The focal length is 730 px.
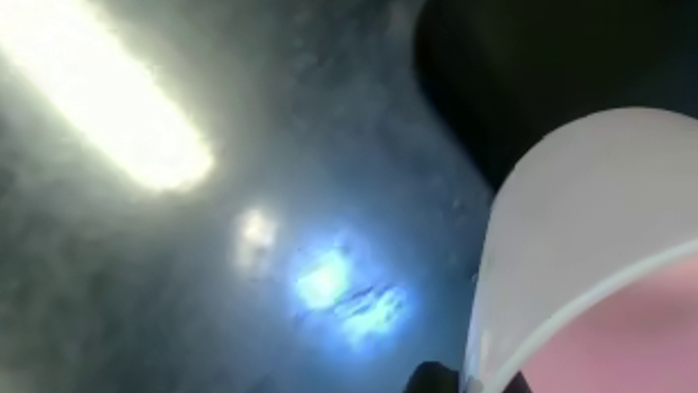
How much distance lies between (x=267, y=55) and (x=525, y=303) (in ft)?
0.440

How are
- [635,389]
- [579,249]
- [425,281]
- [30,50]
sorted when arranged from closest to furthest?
[579,249] → [635,389] → [30,50] → [425,281]

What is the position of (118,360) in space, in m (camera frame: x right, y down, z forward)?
(-0.069, 0.049, 0.231)

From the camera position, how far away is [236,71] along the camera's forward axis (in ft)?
0.677

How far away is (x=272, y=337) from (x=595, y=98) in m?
0.122

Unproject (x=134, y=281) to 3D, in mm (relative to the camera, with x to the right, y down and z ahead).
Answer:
(-62, 25, 223)

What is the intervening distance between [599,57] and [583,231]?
0.421ft

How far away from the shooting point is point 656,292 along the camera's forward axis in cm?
14.8

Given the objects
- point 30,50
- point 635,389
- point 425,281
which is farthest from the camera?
point 425,281

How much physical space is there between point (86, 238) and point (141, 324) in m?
0.030

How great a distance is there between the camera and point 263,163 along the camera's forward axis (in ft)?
0.703

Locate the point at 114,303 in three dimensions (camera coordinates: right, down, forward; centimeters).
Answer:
(-6.9, 3.2, 22.5)

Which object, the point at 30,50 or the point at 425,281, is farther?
the point at 425,281

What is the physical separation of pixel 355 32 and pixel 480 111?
0.139 feet

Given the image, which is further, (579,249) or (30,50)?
(30,50)

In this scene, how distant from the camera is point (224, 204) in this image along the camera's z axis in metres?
0.218

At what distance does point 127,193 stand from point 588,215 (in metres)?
0.151

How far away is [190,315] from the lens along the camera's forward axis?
0.228m

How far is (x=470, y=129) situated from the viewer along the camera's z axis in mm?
212

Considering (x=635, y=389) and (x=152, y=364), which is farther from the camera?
(x=152, y=364)

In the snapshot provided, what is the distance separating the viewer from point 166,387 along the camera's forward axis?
0.234m

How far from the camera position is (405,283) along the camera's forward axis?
22.7cm

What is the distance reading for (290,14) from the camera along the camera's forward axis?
7.87 inches
